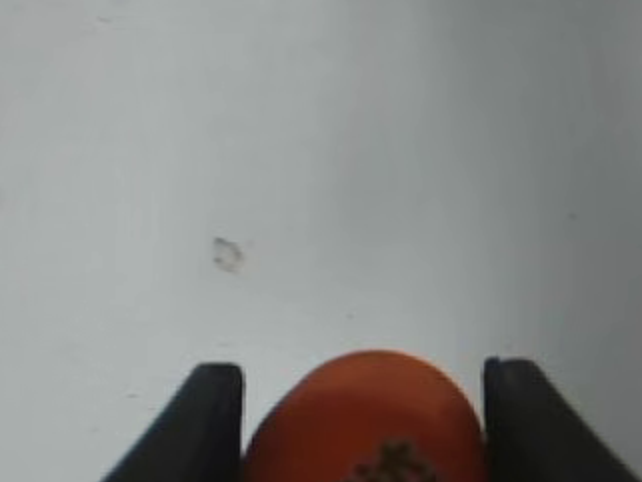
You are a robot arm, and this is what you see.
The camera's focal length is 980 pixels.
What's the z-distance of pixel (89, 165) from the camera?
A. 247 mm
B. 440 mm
A. 247 mm
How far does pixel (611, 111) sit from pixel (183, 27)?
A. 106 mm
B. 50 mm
A. 106 mm
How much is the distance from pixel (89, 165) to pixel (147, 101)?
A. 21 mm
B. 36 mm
A. 21 mm
